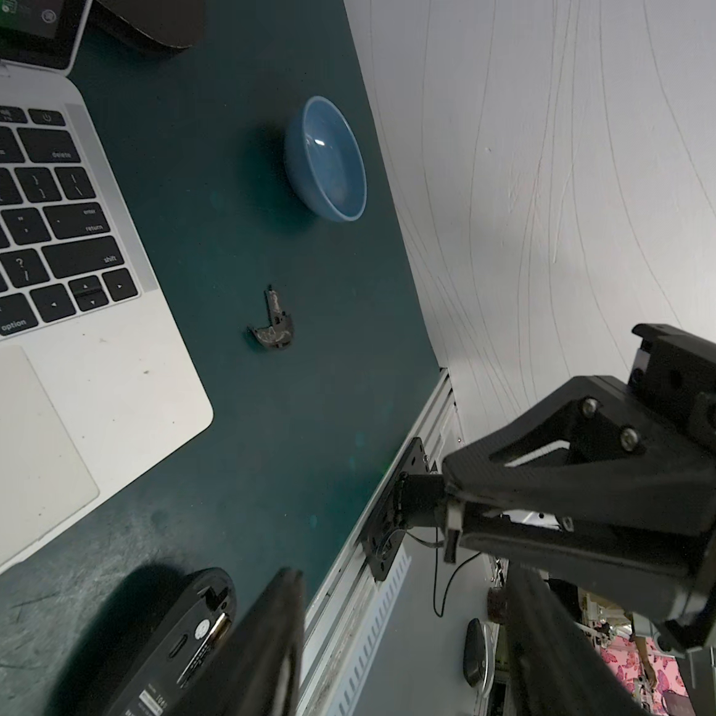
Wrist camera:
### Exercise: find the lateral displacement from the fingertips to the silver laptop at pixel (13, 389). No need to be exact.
Estimate: 19 cm left.

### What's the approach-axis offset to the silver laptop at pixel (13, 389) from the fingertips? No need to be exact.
Roughly 11 cm.

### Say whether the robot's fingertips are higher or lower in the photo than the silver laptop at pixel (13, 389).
The robot's fingertips are lower in the photo.

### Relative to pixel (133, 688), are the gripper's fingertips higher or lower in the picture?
In the picture, the gripper's fingertips appear higher than pixel (133, 688).

